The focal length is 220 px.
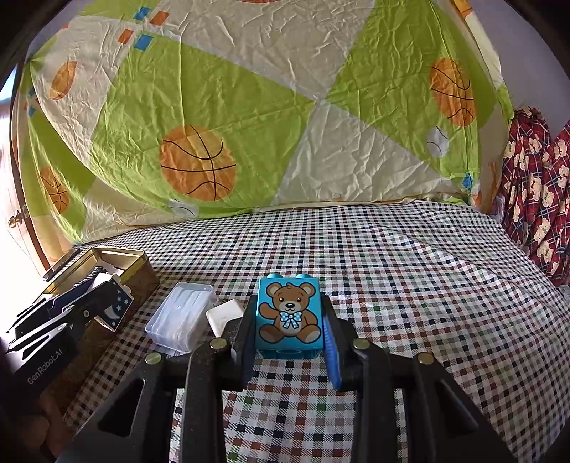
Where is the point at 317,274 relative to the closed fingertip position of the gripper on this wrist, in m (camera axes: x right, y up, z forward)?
(0.035, 0.002, 0.129)

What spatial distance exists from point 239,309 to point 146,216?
406 millimetres

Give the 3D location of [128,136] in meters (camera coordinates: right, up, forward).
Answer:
(-0.327, 0.224, 0.321)

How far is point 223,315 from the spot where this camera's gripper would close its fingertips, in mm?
90

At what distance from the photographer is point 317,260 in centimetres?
28.4

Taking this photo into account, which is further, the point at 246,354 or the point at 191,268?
the point at 191,268

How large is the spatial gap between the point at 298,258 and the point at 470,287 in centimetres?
23.3

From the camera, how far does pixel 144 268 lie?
247mm

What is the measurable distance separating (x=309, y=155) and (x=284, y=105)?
100 mm

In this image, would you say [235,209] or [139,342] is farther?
[235,209]

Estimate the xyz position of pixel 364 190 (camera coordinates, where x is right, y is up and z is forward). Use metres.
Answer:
(0.149, 0.107, 0.398)

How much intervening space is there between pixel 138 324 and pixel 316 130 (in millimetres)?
398

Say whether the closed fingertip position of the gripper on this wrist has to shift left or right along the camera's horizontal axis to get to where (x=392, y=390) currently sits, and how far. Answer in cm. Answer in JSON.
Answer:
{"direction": "right", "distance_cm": 3.1}

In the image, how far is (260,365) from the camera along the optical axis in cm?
16.3

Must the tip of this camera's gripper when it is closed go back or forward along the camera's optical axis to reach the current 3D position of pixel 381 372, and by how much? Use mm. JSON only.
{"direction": "back", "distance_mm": 70}

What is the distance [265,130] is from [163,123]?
0.200 metres

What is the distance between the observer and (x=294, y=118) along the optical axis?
33.3 cm

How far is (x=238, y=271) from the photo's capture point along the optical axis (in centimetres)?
28.4

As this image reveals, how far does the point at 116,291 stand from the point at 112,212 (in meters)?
0.439

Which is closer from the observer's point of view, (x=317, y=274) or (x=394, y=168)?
(x=317, y=274)

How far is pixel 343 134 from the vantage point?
346 millimetres

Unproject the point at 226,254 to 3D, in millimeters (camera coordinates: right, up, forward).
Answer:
(-94, -14, 327)

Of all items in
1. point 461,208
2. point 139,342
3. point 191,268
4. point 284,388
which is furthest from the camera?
point 461,208

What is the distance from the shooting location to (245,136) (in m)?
0.346

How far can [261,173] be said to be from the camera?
382mm

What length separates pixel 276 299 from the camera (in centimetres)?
10.6

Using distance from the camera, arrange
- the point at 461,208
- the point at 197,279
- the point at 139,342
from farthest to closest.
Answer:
the point at 461,208, the point at 197,279, the point at 139,342
